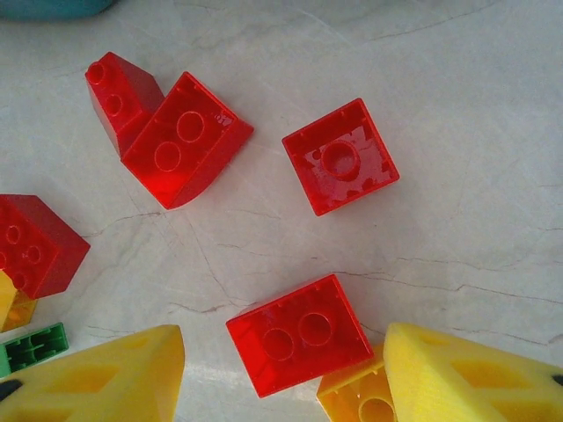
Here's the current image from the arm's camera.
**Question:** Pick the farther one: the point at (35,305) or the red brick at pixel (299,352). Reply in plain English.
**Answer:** The point at (35,305) lies farther out.

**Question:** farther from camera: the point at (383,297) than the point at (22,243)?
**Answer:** No

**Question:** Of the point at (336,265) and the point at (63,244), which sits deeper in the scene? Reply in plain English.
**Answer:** The farther one is the point at (63,244).

